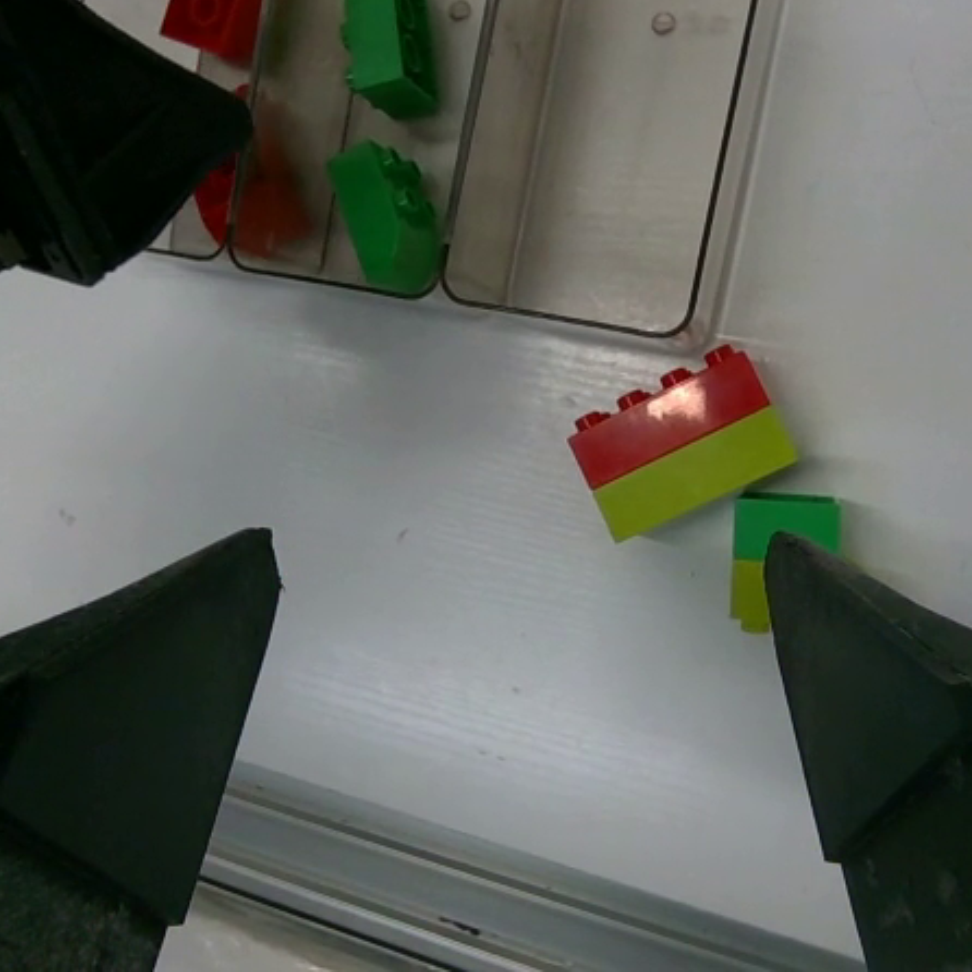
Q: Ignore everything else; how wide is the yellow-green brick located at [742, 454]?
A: Probably around 0.019 m.
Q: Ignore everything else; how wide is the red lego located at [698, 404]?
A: Probably around 0.018 m.
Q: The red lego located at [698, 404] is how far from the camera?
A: About 0.268 m.
